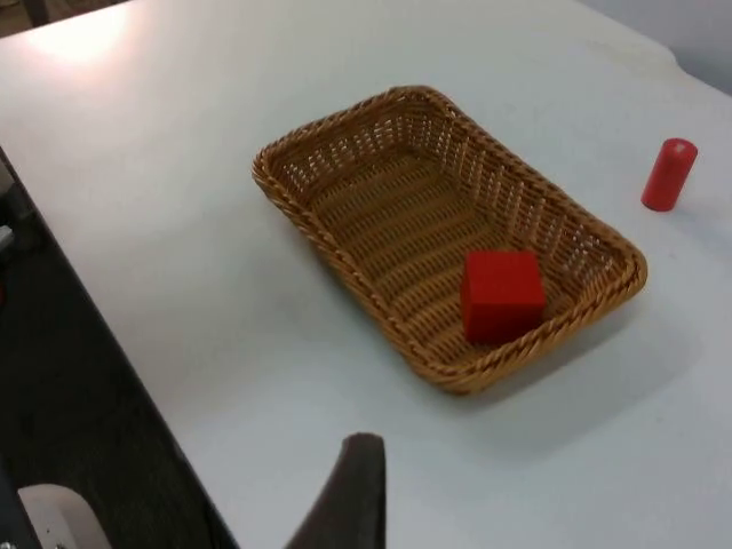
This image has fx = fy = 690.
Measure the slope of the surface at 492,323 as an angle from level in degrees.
87
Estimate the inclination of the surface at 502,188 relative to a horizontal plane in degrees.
74
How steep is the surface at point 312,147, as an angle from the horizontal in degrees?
74
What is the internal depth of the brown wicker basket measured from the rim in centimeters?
5.2
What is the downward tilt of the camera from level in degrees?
46
